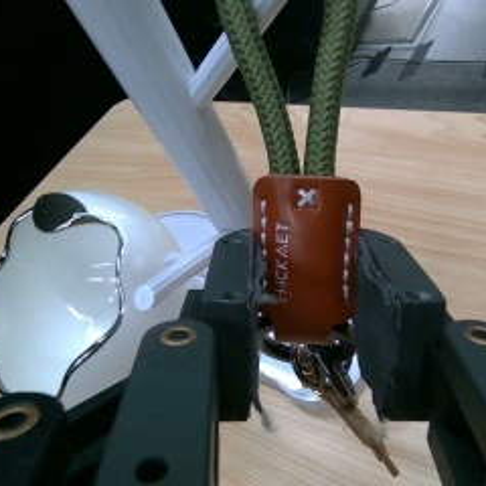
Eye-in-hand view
The width across the brown tag works out to 1.8cm.
The physical length of the brown tag comes to roughly 3.4cm.
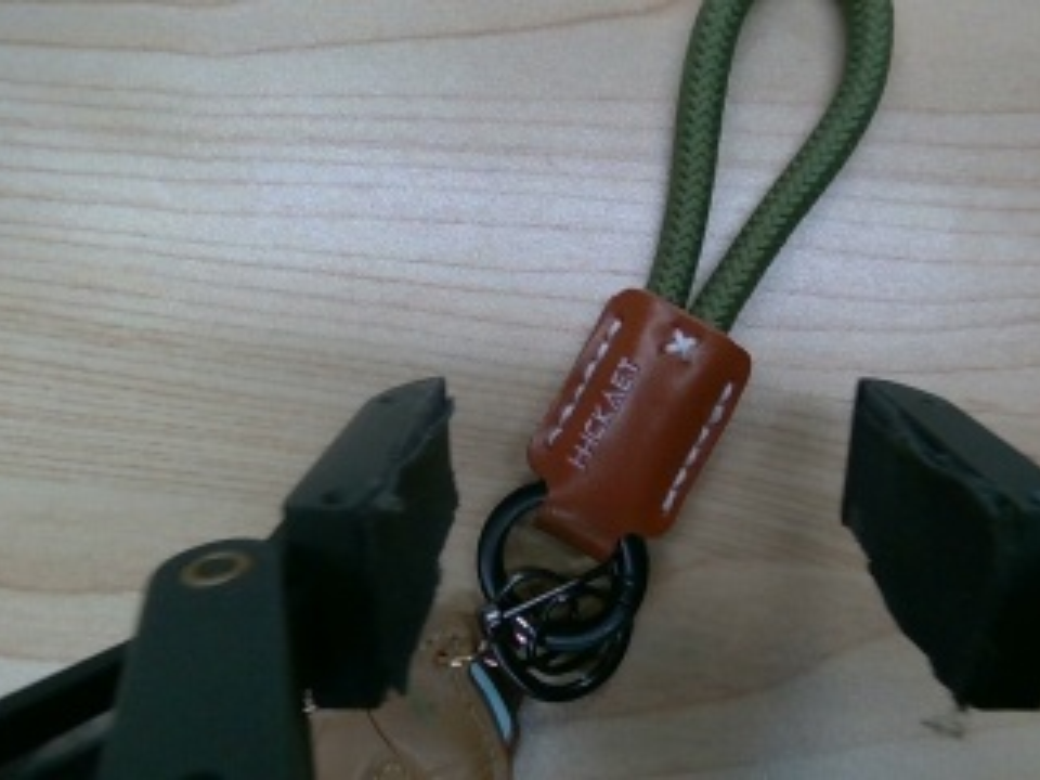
The width across the brown leather tag at (x=635, y=420) works out to 2.5cm.
The physical length of the brown leather tag at (x=635, y=420) comes to roughly 3.8cm.
